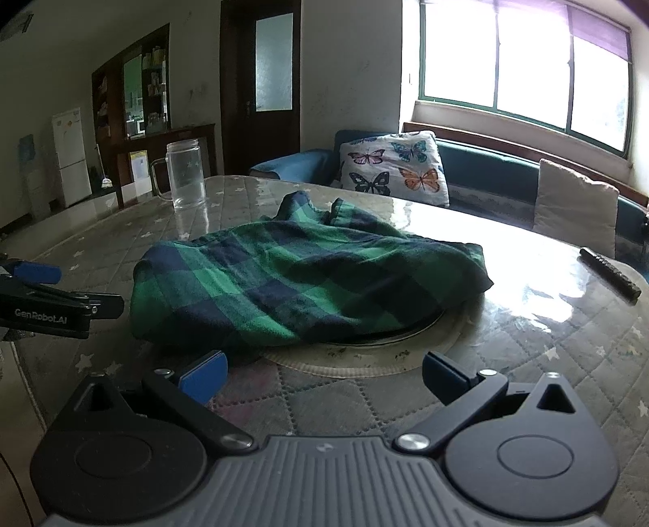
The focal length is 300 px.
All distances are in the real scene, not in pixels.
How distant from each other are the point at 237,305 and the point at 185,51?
3.331m

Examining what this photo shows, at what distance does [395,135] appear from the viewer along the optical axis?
5.547 feet

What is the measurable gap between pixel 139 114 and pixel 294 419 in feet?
17.519

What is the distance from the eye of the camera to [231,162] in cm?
269.6

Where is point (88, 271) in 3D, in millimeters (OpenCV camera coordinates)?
(-379, -17, 375)

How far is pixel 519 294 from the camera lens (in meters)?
0.339

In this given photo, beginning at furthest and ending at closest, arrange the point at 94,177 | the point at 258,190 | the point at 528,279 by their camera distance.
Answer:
the point at 94,177 > the point at 258,190 > the point at 528,279

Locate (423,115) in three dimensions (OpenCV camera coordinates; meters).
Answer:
(0.844, -1.421, 2.204)

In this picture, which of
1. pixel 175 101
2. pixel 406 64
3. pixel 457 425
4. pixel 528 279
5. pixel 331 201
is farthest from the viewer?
pixel 175 101

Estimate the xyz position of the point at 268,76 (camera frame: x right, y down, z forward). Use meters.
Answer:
(-0.536, -1.961, 2.376)

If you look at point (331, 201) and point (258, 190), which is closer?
point (331, 201)

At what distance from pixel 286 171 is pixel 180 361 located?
4.929ft

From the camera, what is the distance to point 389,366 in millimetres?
249

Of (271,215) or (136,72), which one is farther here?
(136,72)

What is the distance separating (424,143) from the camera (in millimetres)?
1573

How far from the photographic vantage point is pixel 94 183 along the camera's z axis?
3.556 metres

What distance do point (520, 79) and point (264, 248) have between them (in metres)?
2.776

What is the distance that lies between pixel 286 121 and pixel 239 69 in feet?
2.587

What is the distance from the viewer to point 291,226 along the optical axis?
387mm

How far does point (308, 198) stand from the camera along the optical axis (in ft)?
1.716

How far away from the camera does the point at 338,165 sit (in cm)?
196.2

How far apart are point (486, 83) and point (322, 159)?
5.489ft

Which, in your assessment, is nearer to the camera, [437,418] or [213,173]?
[437,418]
